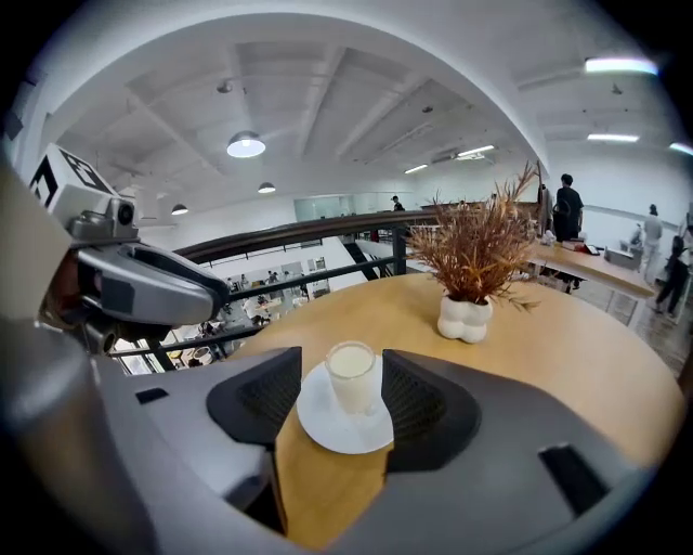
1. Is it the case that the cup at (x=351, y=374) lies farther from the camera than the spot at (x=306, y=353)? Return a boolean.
false
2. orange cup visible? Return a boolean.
false
